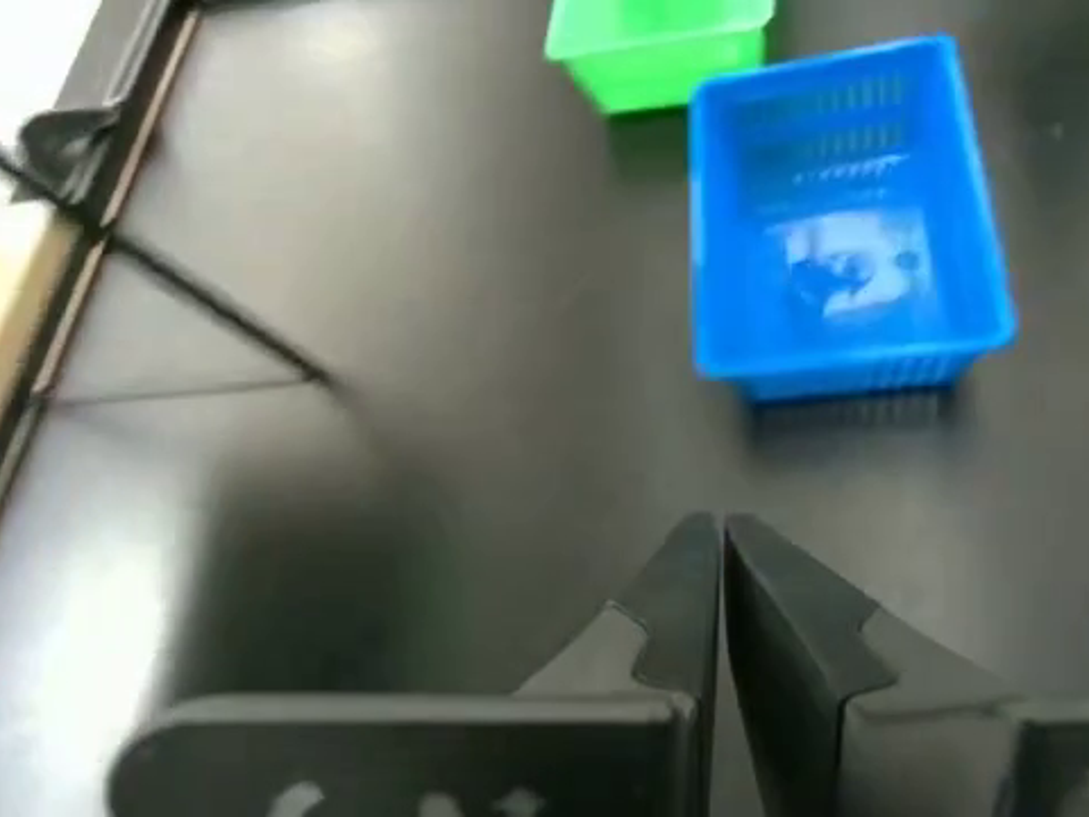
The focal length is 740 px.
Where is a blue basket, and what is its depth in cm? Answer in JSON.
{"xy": [851, 293], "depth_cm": 34.1}
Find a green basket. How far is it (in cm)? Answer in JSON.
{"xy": [638, 48], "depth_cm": 37.5}
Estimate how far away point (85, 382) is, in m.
0.447
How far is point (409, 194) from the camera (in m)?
0.440
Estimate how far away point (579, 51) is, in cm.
37.5
